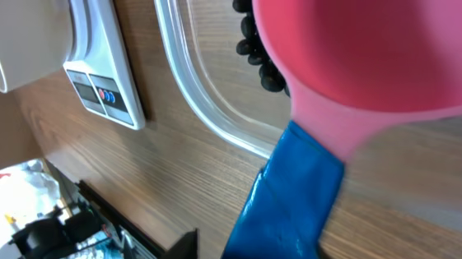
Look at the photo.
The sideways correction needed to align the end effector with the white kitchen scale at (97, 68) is sixteen centimetres left.
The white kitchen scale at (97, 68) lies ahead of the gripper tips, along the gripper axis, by twenty-two centimetres.
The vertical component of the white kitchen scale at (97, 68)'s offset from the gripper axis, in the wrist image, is three centimetres up.
